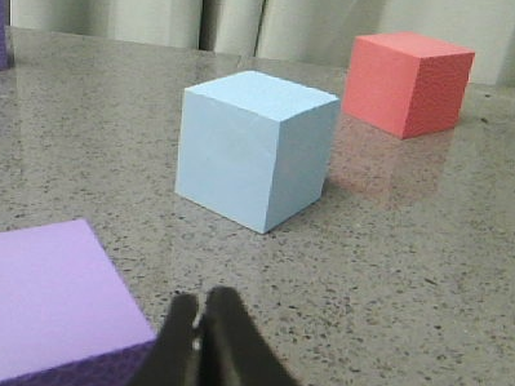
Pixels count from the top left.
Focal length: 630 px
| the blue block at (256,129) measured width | 83 millimeters |
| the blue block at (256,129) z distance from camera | 306 millimeters |
